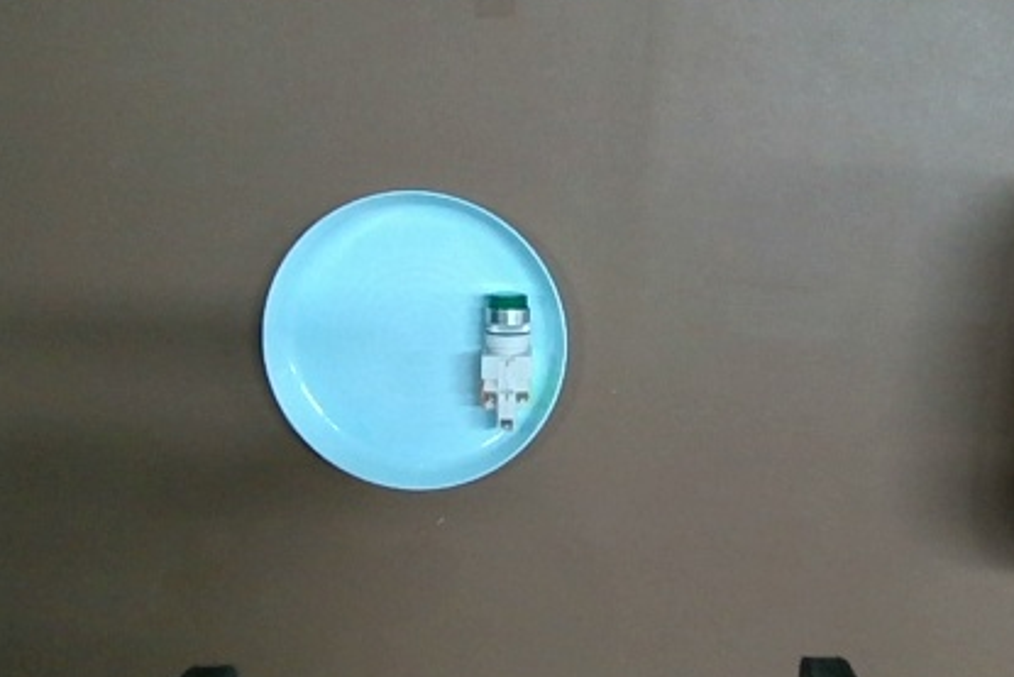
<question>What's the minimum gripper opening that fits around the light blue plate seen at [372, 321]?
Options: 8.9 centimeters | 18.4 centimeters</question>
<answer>18.4 centimeters</answer>
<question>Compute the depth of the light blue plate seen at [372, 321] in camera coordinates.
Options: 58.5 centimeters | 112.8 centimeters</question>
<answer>58.5 centimeters</answer>
